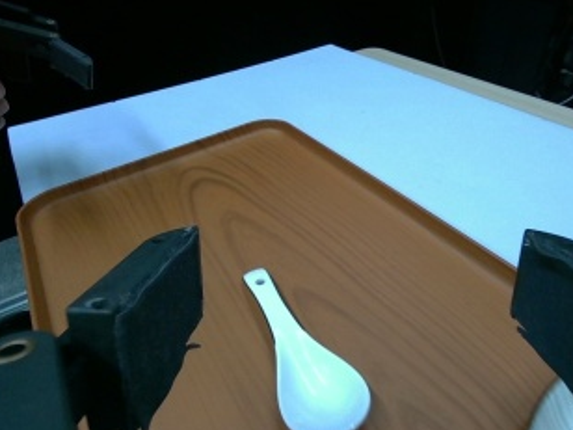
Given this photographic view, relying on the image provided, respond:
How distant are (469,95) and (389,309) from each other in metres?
0.360

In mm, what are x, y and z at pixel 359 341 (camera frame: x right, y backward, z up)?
(43, -235, -75)

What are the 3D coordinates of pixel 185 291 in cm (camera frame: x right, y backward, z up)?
(-2.1, -8.5, -1.6)

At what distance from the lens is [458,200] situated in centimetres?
33.2

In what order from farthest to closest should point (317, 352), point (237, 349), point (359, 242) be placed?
point (359, 242) → point (237, 349) → point (317, 352)

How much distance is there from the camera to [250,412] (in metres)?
0.211

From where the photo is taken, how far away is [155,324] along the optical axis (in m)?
0.073

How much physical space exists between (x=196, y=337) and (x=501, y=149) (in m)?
0.330

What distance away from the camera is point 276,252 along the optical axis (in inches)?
11.98

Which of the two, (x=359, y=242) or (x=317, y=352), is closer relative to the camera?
(x=317, y=352)

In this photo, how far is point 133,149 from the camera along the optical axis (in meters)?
0.465

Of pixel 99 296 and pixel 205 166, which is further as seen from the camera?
pixel 205 166

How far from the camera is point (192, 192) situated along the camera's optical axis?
380 mm

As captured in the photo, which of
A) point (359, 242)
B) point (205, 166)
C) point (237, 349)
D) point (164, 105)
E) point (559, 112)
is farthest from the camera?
point (164, 105)

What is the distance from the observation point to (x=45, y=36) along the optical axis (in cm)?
34.1

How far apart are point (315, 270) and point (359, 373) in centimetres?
8.3

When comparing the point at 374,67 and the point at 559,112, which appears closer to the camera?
the point at 559,112

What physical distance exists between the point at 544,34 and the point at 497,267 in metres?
1.396

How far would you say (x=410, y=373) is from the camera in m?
0.215

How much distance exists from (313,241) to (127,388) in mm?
248

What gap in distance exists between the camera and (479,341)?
0.224 metres

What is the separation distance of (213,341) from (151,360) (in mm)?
186

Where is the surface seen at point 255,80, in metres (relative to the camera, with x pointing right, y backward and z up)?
(-0.044, -0.603, 0.198)
